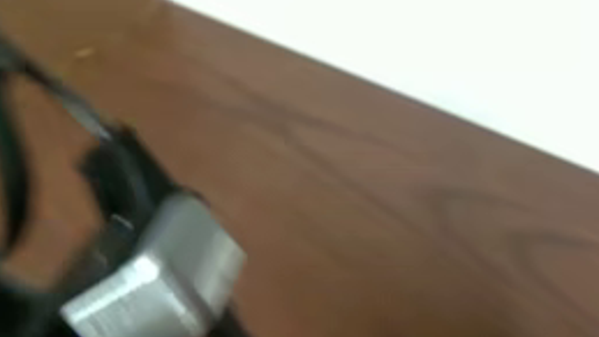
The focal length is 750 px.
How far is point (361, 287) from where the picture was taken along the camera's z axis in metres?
0.674

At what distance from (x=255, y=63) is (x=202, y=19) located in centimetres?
13.5

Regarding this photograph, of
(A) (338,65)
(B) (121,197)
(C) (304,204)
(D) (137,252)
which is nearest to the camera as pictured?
(D) (137,252)

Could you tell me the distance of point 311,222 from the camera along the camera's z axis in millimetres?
736

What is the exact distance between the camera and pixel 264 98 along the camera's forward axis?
885 millimetres

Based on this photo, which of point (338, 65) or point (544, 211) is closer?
point (544, 211)

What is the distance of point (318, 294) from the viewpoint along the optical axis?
2.207 ft

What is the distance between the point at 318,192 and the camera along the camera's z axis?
76.3 cm

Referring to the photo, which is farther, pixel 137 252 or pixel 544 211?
pixel 544 211

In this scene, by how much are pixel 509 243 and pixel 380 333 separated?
0.459 feet

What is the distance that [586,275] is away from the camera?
2.157ft

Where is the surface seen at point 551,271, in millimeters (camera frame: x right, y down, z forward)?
(200, 87, 665)

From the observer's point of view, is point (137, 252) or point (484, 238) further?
point (484, 238)

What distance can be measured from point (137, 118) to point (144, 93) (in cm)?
4.6

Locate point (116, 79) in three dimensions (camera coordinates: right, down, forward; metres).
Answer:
(-0.235, -0.116, 0.960)

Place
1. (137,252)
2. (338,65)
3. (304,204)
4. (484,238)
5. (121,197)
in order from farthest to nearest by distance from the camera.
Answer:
(338,65)
(304,204)
(484,238)
(121,197)
(137,252)

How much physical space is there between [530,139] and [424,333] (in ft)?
0.771

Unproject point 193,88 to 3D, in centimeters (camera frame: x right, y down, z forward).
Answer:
(-13.0, -9.6, 91.8)

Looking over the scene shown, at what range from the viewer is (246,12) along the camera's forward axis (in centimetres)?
96.5

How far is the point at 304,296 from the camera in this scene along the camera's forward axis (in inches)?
26.56

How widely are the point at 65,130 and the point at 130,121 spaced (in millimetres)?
84

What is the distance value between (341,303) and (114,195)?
1.490 feet

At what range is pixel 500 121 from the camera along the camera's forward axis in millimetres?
783
